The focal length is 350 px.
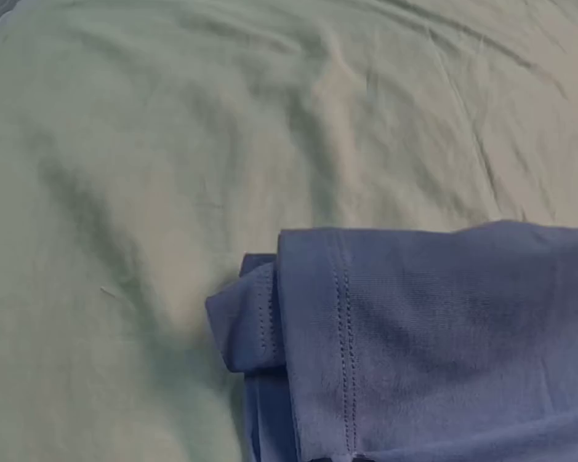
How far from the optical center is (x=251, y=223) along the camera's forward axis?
0.160 meters

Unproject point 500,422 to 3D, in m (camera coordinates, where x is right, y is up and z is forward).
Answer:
(0.084, -0.075, 0.107)

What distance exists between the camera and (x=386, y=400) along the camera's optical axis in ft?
0.358

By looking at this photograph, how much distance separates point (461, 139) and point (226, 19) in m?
0.236

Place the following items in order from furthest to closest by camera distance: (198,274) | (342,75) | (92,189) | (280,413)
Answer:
(342,75) → (92,189) → (198,274) → (280,413)

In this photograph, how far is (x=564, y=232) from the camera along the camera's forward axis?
129 mm

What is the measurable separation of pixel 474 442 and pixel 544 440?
3.7cm

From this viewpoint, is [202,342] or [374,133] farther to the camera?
[374,133]

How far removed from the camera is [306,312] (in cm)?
11.6

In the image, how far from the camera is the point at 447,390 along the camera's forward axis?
4.45 inches

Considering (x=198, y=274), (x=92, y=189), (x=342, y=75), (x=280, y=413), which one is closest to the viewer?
(x=280, y=413)

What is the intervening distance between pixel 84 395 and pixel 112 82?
0.227 meters

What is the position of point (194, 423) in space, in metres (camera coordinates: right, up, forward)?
(-0.039, -0.071, 0.117)

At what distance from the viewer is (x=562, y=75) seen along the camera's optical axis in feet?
0.864

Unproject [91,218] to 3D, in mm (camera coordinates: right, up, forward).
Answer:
(-102, 11, 167)

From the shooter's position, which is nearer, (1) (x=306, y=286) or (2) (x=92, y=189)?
(1) (x=306, y=286)

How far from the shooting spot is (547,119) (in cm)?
21.2

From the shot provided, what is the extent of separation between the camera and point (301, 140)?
7.36 inches

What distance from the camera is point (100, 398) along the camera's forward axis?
0.124 m

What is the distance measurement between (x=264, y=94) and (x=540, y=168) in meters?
0.177

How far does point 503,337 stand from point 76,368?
0.182 m

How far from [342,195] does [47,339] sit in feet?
0.507

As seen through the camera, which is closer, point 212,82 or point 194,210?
point 194,210
